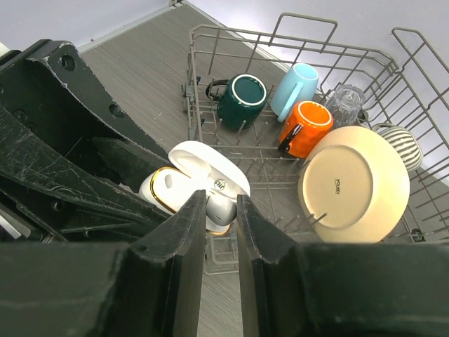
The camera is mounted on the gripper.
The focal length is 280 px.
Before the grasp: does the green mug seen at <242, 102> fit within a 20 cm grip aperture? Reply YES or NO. YES
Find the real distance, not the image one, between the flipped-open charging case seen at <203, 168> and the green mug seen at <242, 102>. Looks like 377 mm.
